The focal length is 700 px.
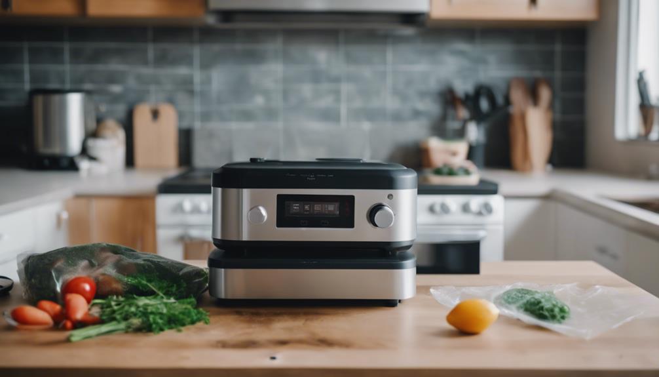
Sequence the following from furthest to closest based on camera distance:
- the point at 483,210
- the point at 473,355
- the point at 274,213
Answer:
the point at 483,210 → the point at 274,213 → the point at 473,355

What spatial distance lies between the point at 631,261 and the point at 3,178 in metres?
2.50

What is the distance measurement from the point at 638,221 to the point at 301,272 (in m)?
1.25

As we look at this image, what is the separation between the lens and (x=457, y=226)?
2.82 m

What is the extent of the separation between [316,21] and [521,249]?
1438 mm

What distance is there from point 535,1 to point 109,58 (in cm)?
211

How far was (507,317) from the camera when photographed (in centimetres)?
118

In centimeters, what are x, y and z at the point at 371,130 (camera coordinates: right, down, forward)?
(21, -30, 360)

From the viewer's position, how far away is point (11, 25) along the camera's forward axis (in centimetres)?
354

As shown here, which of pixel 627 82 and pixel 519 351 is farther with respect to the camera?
pixel 627 82

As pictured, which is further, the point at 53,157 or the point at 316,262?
the point at 53,157

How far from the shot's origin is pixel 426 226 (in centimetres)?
281

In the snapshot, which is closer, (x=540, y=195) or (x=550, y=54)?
(x=540, y=195)

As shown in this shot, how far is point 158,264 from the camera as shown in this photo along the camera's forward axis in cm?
129

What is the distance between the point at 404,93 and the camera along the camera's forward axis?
3.61 metres

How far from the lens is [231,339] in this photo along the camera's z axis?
107cm

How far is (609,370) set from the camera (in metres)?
0.95

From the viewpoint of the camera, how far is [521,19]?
3.24m

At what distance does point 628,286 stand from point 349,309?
566 millimetres

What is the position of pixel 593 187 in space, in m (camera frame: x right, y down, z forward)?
(1.04, 0.00, 2.76)

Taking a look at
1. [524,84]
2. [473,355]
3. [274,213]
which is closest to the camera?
[473,355]

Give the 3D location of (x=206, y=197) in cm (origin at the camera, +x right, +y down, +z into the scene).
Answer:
(-49, 3, 279)

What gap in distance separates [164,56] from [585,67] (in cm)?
218
